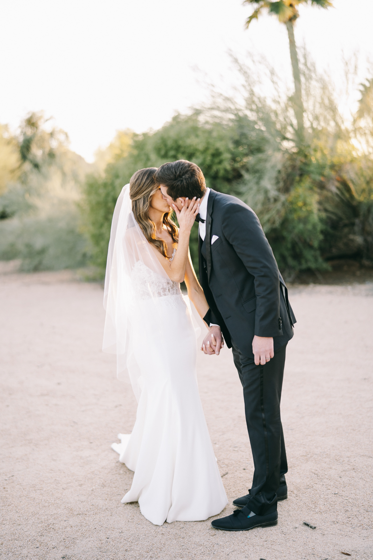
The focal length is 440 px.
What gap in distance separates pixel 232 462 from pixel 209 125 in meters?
10.9

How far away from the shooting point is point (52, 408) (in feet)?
15.3

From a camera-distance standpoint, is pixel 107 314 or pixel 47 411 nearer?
pixel 107 314

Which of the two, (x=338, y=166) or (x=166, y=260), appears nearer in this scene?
(x=166, y=260)

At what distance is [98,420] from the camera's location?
433 cm

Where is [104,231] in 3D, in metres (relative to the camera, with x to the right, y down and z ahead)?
(-2.53, -1.51, 13.63)

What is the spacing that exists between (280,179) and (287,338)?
10119mm

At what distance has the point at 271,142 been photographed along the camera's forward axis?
12.1m

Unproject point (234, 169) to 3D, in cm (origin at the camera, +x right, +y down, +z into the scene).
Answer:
(141, -323, 1291)

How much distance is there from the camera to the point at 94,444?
382 centimetres

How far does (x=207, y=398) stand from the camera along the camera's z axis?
4809mm

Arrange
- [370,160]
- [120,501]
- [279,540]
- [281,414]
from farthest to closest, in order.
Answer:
[370,160]
[281,414]
[120,501]
[279,540]

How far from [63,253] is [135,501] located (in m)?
15.0

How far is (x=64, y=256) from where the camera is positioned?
1711 centimetres

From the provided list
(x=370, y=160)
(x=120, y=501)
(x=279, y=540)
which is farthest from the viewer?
(x=370, y=160)

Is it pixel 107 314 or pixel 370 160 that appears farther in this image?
pixel 370 160

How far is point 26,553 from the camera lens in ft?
7.98

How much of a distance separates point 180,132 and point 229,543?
1122cm

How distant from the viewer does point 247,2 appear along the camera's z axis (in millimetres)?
14695

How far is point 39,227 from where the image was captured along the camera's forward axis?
57.2 ft

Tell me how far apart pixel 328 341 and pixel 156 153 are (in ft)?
25.3

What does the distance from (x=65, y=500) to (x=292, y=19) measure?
15.4 m

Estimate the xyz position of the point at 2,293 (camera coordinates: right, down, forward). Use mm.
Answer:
(-5814, 420, 13938)
